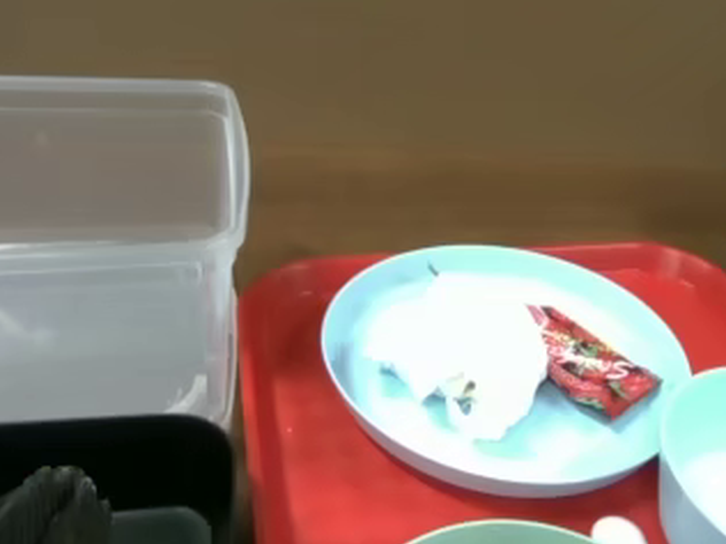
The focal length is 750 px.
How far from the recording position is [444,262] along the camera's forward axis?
0.436m

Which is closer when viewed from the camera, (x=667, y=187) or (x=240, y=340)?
(x=240, y=340)

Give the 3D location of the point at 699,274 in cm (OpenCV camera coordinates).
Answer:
(21.4, 0.2, 45.1)

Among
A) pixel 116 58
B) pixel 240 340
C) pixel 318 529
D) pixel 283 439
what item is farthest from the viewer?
pixel 116 58

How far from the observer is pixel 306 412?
352 mm

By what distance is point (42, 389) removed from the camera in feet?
1.089

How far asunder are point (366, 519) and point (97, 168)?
25.6 cm

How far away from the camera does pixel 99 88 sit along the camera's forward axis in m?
0.411

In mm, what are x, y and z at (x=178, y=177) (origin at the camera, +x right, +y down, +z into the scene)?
(-105, -55, 447)

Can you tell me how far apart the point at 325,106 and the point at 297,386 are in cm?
28.5

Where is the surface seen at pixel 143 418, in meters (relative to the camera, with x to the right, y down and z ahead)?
(-0.080, 0.054, 0.292)

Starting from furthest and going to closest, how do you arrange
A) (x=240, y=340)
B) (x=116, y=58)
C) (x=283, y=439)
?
1. (x=116, y=58)
2. (x=240, y=340)
3. (x=283, y=439)

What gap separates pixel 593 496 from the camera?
0.314 metres

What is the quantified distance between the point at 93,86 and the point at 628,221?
1.184 feet

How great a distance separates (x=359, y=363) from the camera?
377mm

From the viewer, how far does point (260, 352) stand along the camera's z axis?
0.384 metres

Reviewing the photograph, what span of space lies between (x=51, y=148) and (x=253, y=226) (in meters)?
0.124

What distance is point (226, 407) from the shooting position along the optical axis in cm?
33.6

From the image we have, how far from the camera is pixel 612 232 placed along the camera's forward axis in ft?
1.674

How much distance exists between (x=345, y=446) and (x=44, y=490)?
0.252m

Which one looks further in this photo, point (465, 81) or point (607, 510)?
point (465, 81)

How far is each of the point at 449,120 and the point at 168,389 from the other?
0.347 meters

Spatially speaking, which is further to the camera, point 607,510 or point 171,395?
point 171,395
